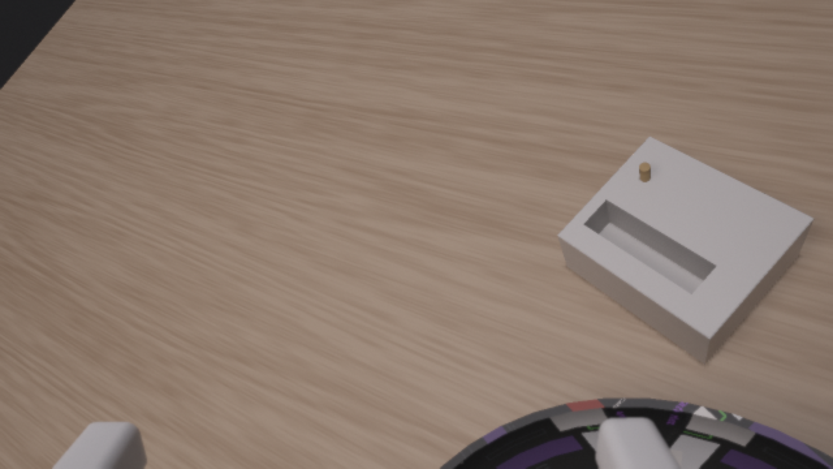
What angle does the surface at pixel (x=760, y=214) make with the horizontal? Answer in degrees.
0°
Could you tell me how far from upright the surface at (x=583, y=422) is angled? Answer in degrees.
13°
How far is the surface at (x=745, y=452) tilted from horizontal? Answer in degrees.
69°
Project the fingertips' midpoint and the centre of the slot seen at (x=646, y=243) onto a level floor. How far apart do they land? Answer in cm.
13 centimetres
